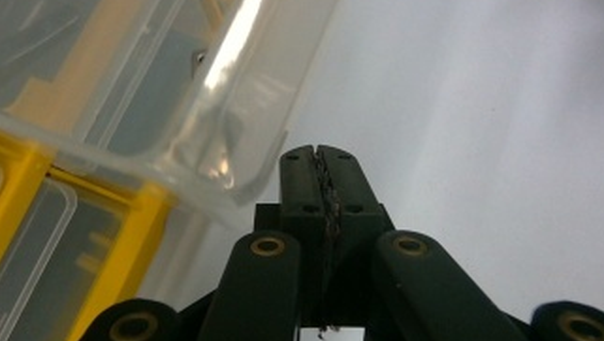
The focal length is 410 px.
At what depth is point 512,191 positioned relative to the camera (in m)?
0.243

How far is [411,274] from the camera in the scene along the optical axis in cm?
6.8

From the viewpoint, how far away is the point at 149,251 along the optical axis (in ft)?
0.783

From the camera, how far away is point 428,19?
278mm

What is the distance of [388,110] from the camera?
26.2 cm

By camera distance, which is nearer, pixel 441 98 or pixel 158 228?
pixel 158 228

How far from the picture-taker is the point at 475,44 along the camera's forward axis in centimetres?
27.0

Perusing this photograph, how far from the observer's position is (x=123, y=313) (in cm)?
5.9

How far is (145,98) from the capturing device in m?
0.206

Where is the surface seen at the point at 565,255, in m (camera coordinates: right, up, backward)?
(0.144, -0.047, -0.232)

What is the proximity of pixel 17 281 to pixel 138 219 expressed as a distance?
3.25 inches

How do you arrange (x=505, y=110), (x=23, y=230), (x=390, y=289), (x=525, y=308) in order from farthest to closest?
1. (x=505, y=110)
2. (x=525, y=308)
3. (x=23, y=230)
4. (x=390, y=289)

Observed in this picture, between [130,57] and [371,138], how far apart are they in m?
0.149

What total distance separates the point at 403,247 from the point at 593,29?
27.1 centimetres

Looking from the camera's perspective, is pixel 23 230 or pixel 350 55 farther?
pixel 350 55

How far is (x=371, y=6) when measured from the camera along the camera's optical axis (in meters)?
0.284

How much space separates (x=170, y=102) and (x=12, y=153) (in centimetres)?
10.4

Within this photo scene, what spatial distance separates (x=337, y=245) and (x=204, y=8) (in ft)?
0.597

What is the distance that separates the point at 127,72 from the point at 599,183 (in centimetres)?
25.8

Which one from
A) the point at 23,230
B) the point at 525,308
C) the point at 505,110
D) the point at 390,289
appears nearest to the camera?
the point at 390,289

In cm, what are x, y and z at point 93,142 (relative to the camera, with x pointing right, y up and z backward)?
(-8.5, 1.1, -16.0)

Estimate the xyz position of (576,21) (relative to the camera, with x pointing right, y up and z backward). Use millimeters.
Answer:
(175, 95, -269)
